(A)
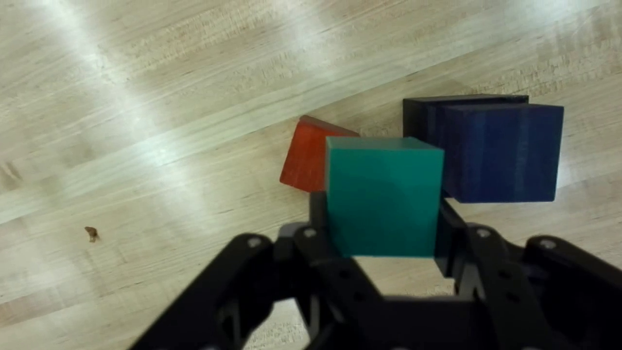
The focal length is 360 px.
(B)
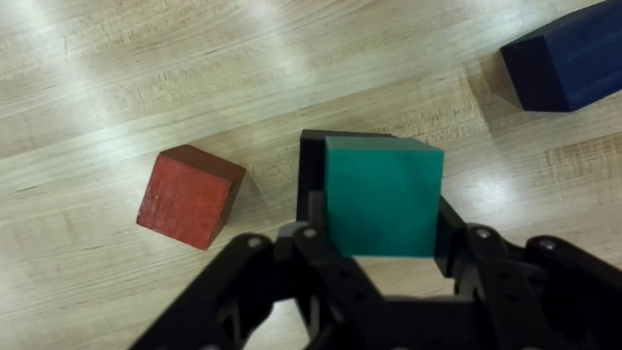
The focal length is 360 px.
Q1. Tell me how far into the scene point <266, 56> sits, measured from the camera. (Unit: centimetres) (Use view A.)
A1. ~30.1 cm

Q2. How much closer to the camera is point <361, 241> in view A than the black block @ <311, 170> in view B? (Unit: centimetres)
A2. 4.9 cm

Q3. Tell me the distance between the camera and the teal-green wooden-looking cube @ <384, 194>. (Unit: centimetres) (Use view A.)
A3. ~14.6 cm

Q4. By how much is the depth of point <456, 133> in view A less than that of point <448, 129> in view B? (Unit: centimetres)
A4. 6.8 cm

